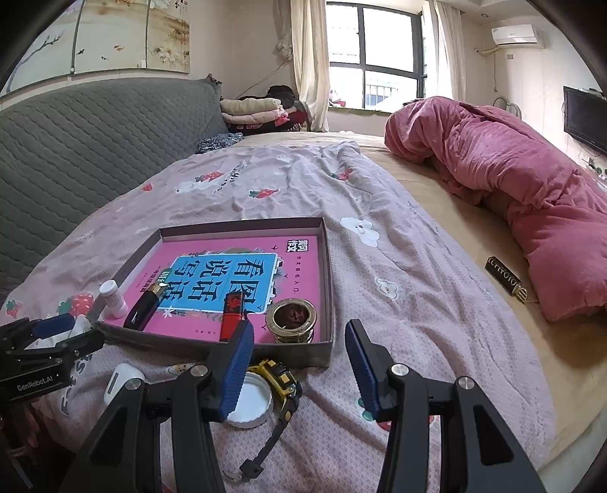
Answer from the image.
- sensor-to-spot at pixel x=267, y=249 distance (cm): 34.6
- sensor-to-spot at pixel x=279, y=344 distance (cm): 17.7
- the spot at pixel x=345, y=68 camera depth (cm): 244.0
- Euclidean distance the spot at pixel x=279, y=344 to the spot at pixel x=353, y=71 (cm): 377.9
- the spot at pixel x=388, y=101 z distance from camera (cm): 271.7
